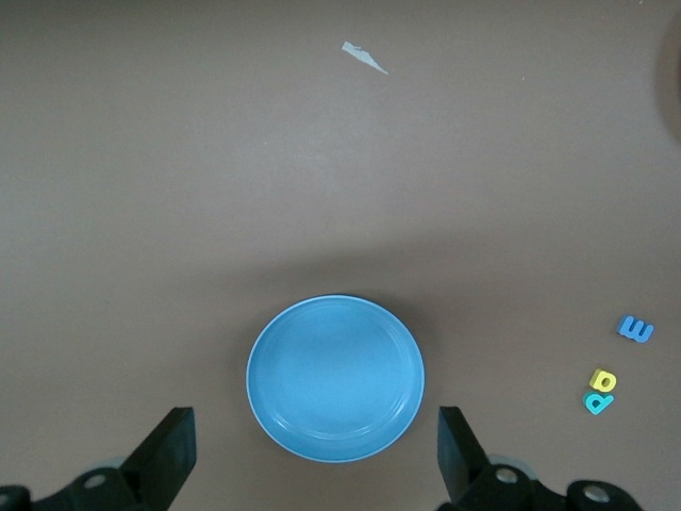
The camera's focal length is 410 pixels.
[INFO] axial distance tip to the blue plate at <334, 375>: 30.4 cm.
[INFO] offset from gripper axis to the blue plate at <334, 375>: Left: 0.1 cm, then down: 9.7 cm.
